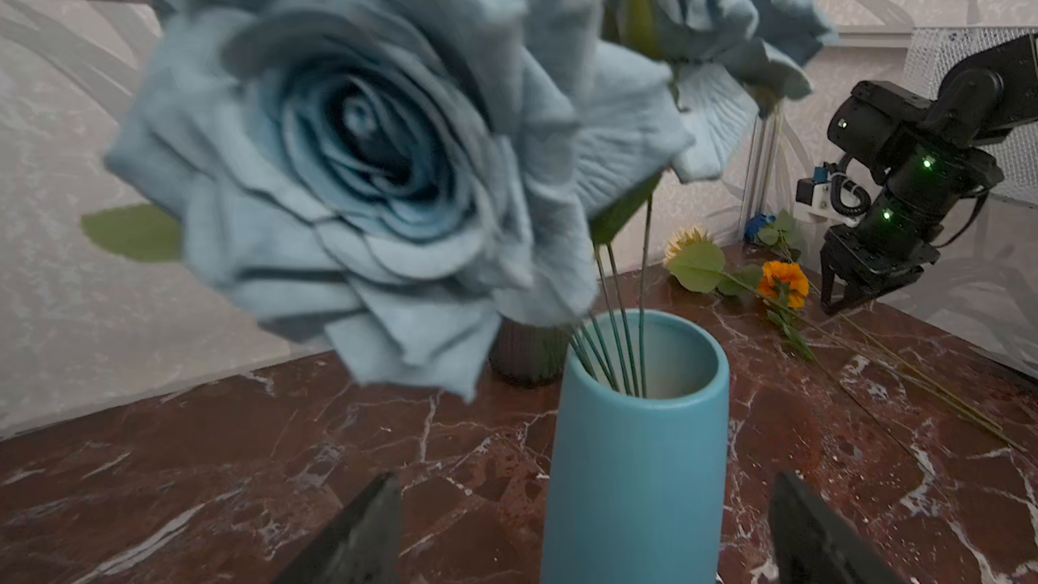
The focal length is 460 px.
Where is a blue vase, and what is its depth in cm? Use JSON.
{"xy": [635, 503], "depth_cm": 17.8}
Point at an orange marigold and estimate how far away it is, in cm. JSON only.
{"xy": [776, 272], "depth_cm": 69.6}
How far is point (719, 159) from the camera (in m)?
0.16
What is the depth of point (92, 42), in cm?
40.3
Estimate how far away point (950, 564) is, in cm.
35.4
